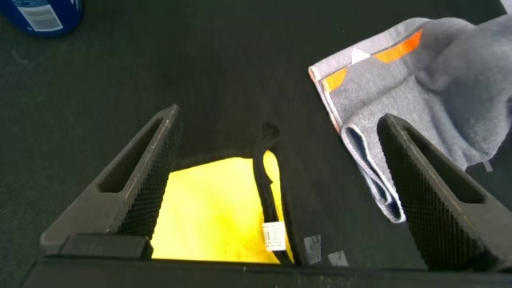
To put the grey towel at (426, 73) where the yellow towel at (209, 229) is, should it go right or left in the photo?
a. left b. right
a. left
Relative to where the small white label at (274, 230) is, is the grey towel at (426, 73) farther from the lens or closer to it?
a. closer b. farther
b. farther
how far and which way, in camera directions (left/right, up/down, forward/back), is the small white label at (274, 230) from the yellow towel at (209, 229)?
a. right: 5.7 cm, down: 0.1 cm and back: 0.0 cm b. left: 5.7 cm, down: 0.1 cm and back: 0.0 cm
a. right: 5.7 cm, down: 0.1 cm and back: 0.0 cm
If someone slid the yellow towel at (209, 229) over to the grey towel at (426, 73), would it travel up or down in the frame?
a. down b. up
b. up
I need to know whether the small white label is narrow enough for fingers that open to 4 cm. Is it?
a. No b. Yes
b. Yes
